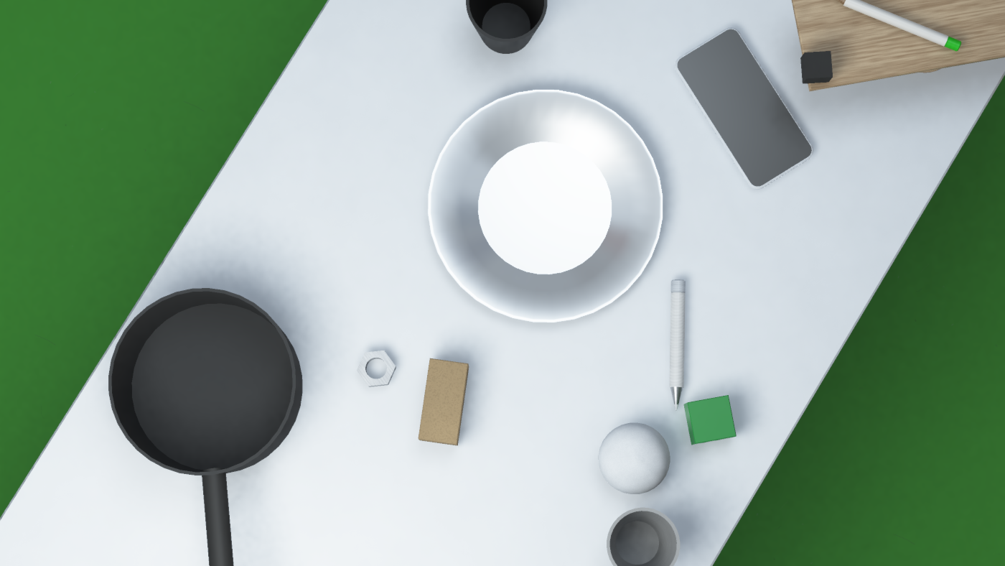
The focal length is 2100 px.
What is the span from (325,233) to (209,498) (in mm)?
287

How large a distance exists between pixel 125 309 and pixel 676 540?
1.039 m

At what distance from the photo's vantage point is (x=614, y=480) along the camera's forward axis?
6.339 ft

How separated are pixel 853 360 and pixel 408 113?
89.5 centimetres

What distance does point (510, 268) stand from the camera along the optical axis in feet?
6.557

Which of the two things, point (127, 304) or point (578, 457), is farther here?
point (127, 304)

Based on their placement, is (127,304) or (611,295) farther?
(127,304)

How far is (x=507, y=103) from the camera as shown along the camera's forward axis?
2.001m

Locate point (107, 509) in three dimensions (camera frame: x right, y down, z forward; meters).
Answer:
(-0.373, 0.214, 1.979)

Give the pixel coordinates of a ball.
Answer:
[634, 458]

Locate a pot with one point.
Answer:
[205,393]

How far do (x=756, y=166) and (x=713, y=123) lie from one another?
58 mm

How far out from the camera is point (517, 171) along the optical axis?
2010 mm

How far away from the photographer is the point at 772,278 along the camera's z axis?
2004mm

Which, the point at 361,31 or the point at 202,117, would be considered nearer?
the point at 361,31

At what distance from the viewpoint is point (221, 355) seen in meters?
1.990

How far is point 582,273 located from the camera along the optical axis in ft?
6.550

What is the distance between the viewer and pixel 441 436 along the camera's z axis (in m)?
1.938

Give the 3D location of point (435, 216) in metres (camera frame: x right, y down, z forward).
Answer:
(-0.064, -0.063, 1.989)
